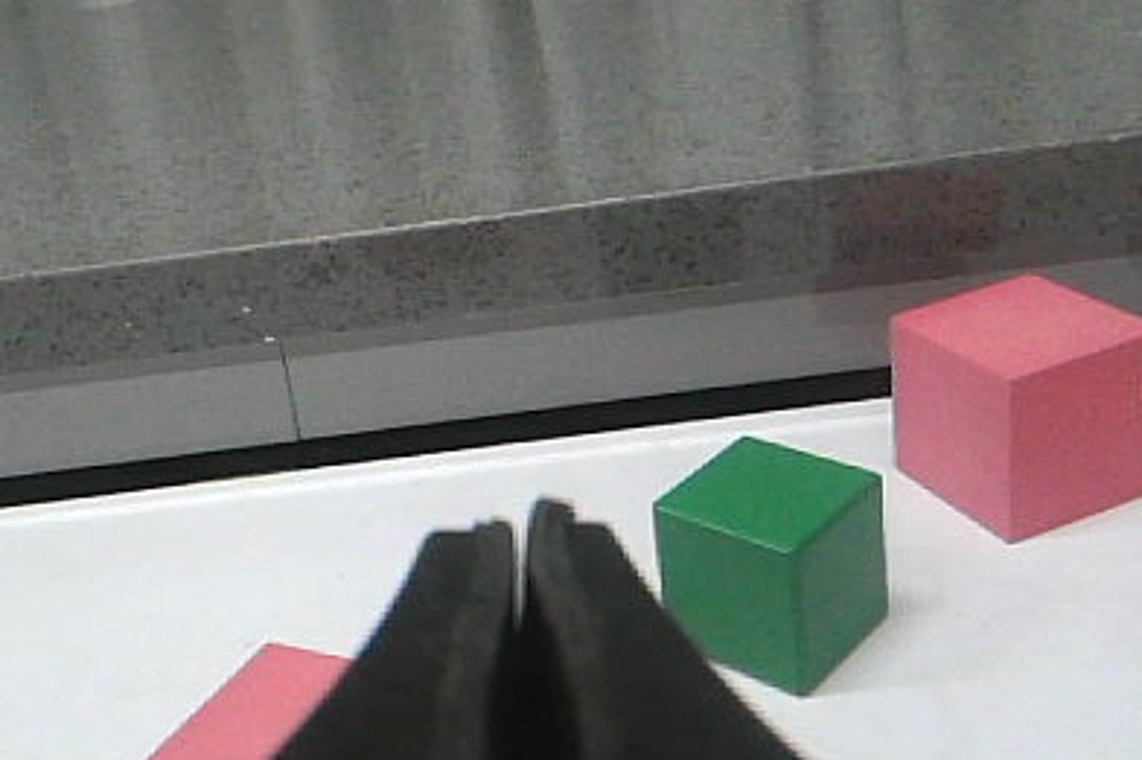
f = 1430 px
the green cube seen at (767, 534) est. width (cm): 7
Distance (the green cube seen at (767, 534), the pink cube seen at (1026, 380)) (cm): 11
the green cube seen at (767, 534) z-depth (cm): 40
